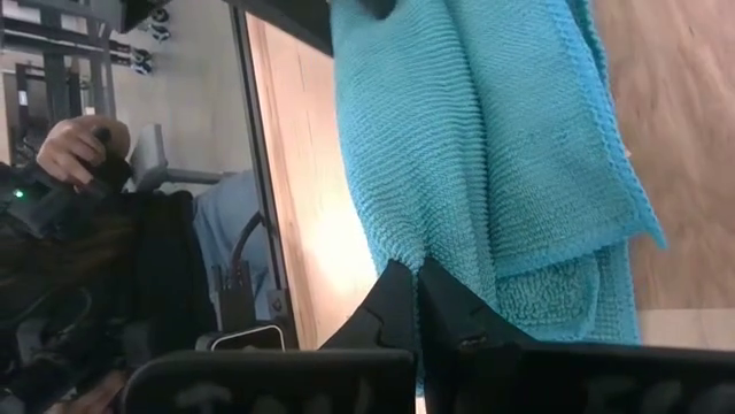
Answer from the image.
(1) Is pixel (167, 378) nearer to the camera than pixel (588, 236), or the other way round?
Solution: Pixel (167, 378)
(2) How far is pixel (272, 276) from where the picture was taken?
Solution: 0.257 m
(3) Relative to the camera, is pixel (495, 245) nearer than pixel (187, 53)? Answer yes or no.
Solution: Yes
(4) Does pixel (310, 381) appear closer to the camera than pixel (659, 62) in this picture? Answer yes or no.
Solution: Yes
